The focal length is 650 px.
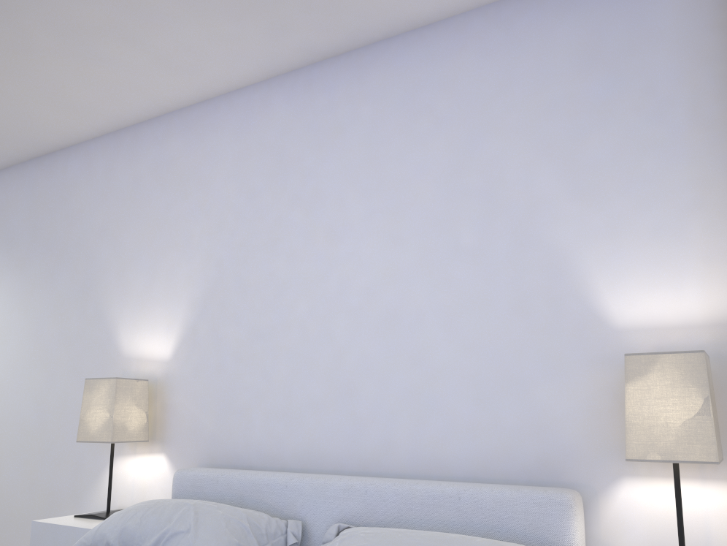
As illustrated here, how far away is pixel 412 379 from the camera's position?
89.5 inches

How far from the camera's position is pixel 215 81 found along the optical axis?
295 centimetres

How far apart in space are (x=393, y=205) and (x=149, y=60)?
1246 mm

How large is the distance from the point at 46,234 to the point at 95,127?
68 cm

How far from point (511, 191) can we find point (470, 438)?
0.85 m

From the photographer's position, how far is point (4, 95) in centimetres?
308

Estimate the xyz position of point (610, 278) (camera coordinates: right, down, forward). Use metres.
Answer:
(0.76, 0.02, 1.99)

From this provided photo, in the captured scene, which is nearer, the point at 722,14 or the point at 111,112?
the point at 722,14

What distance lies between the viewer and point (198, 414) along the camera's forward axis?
2.77 metres

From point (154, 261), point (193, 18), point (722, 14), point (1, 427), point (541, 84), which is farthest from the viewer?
point (1, 427)

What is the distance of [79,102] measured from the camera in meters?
3.15

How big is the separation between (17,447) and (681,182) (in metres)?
3.37

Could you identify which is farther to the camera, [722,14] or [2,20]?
[2,20]

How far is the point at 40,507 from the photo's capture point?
10.5ft

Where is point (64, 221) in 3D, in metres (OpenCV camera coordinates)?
(-1.63, -0.28, 3.54)

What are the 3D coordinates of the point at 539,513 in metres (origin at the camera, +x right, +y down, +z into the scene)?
(0.50, 0.68, 1.80)

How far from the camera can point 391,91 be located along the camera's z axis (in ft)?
8.40

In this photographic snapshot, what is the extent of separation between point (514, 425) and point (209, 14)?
1847 millimetres

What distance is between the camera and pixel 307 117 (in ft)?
9.07

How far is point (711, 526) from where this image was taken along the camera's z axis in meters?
1.72

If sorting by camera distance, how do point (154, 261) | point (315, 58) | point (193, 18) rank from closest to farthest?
point (193, 18), point (315, 58), point (154, 261)

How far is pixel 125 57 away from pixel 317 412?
1681 millimetres
